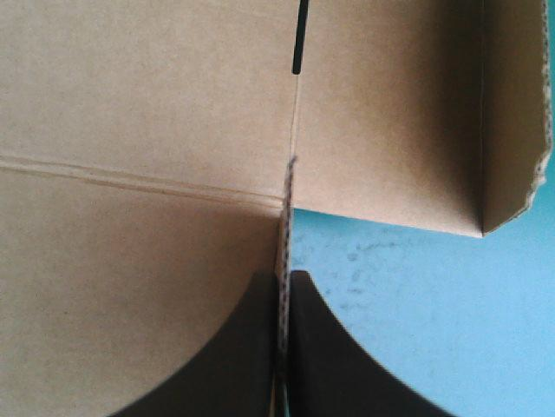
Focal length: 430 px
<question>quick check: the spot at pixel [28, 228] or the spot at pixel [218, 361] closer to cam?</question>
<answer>the spot at pixel [218, 361]</answer>
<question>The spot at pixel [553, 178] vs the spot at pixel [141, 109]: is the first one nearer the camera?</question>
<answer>no</answer>
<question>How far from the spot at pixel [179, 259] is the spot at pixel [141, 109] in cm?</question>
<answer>7 centimeters</answer>
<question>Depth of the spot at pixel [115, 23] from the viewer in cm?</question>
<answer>21 centimeters</answer>
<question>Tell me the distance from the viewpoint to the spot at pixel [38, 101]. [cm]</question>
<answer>19 centimeters</answer>
